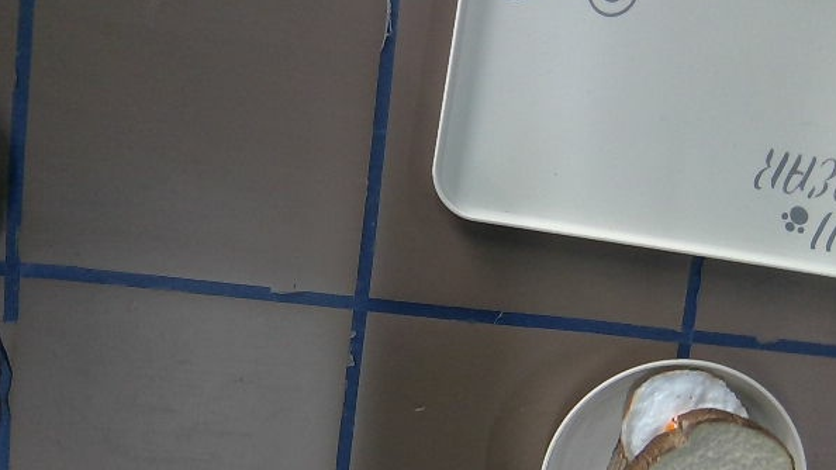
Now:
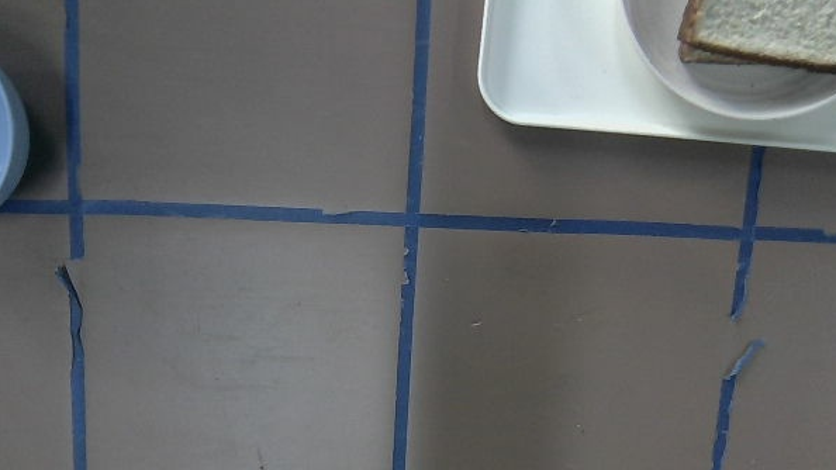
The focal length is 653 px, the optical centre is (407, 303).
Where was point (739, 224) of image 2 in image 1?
[678, 327]
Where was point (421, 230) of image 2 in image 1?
[369, 314]
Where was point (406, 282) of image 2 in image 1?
[351, 364]
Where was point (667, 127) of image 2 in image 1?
[613, 231]
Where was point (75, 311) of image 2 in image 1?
[4, 375]
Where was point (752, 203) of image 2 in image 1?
[690, 308]
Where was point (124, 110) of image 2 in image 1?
[71, 175]
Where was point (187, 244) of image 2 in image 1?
[129, 313]
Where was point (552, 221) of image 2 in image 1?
[498, 313]
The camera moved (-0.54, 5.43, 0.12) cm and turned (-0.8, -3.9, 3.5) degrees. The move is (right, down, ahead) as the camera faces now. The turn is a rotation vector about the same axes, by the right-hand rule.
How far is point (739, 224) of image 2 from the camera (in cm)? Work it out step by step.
Same point in image 1: (678, 327)
Lens distortion: small
With the camera's turn undone = (678, 327) rotated by (0.8, 3.9, -3.5) degrees = (732, 300)
Disparity in y = 300 - 224 = 76 px
Pixels from centre = 300 - 303 = -3 px
Depth = (focal length × move down - pixels from centre × move ahead) / disparity = (653 × 5.43 - (-3) × 0.12) / 76 = (3545.79 - (-0.36)) / 76 = 3546.15 / 76 = 46.7 cm
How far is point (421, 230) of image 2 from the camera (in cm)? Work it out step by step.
Same point in image 1: (369, 314)
Lens distortion: small
With the camera's turn undone = (369, 314) rotated by (0.8, 3.9, -3.5) degrees = (414, 306)
Disparity in y = 306 - 230 = 76 px
Pixels from centre = 306 - 303 = 3 px
Depth = (focal length × move down - pixels from centre × move ahead) / disparity = (653 × 5.43 - 3 × 0.12) / 76 = (3545.79 - 0.36) / 76 = 3545.43 / 76 = 46.7 cm
